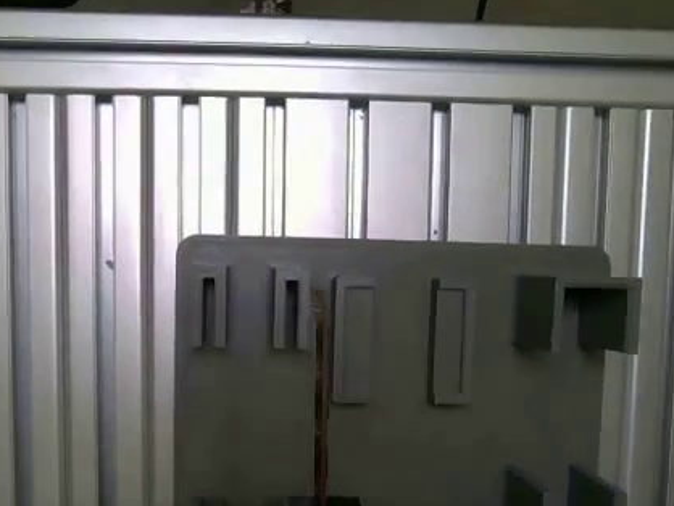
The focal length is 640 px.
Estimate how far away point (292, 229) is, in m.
0.30
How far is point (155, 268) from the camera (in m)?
0.30
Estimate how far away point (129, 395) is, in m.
0.30
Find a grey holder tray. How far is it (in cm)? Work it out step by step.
Position in the image: (468, 348)
Edges: (177, 399), (601, 407)
Size in the image = √((601 − 177)² + (407 − 399)²) = 424 px
True size ≈ 20.4 cm
Distance from the camera = focal length × true size / size in the image = 640 × 20.4 / 424 = 30.8 cm
